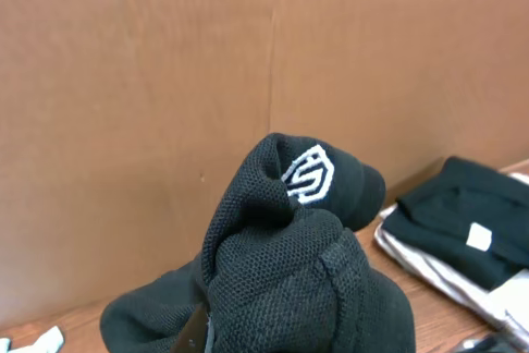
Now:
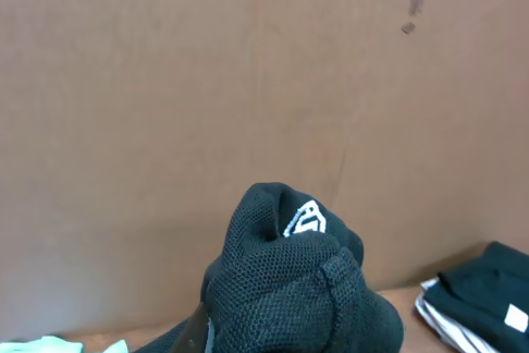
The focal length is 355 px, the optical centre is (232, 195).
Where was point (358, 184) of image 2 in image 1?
[295, 109]
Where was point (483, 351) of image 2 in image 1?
[446, 275]
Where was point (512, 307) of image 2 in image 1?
[474, 226]
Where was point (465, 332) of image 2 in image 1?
[427, 259]
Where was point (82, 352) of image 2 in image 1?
[9, 348]
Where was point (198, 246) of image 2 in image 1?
[113, 211]
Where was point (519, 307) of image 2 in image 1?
[482, 224]
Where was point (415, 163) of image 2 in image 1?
[359, 75]
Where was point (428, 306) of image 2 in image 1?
[387, 236]
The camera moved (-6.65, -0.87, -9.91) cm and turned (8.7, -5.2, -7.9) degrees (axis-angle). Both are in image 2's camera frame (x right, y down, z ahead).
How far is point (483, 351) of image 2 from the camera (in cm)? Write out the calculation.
Same point in image 1: (446, 275)
Lens distortion: small
With the camera's turn undone = (446, 275) rotated by (-8.7, 5.2, 7.9) degrees = (488, 377)
Disparity in y = 377 - 351 = 26 px
Pixels from centre = 377 - 195 = 182 px
Depth = (focal length * move down - pixels from centre * move ahead) / disparity = (355 * (-0.87) - 182 * (-9.91)) / 26 = (-308.85 - (-1803.62)) / 26 = 1494.77 / 26 = 57.5 cm
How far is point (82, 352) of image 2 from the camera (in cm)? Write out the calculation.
Same point in image 1: (9, 348)
Lens distortion: small
With the camera's turn undone = (9, 348) rotated by (-8.7, 5.2, 7.9) degrees = (15, 374)
Disparity in x = 15 - 82 = -67 px
Pixels from centre = 15 - 232 = -217 px
Depth = (focal length * move right - pixels from centre * move ahead) / disparity = (355 * (-6.65) - (-217) * (-9.91)) / (-67) = (-2360.75 - 2150.47) / (-67) = -4511.22 / (-67) = 67.3 cm
